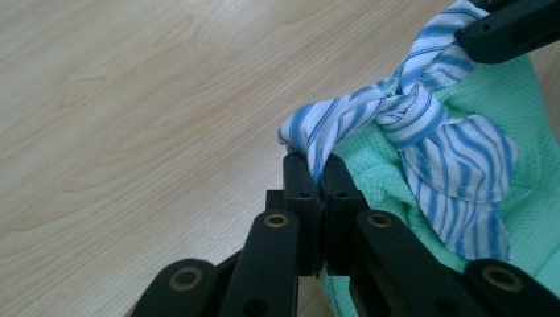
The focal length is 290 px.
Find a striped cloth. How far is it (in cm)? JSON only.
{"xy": [457, 152], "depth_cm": 10.7}
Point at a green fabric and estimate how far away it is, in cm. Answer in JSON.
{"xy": [497, 94], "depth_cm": 12.0}
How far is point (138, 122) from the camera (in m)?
0.17
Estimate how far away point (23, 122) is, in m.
0.17
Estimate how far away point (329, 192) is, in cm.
7.9
